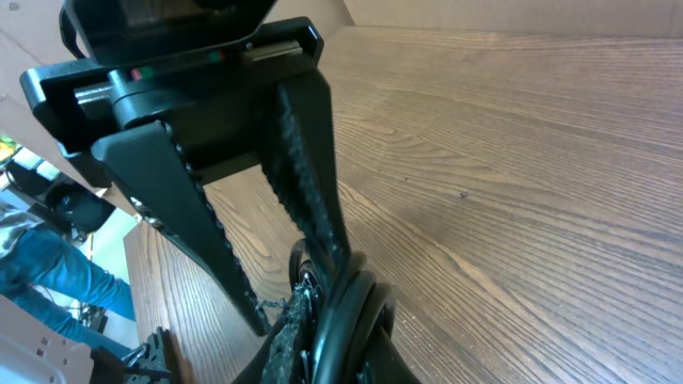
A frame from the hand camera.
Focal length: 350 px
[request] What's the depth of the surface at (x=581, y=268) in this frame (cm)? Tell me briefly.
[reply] About 32.0 centimetres from the camera.
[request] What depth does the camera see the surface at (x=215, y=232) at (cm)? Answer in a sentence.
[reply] The surface at (x=215, y=232) sits about 11.2 centimetres away.
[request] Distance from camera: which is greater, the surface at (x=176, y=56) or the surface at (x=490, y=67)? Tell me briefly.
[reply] the surface at (x=490, y=67)
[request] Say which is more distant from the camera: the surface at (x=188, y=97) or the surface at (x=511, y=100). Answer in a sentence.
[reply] The surface at (x=511, y=100) is further.
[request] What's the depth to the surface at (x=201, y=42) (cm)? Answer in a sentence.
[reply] The depth is 11.5 centimetres.
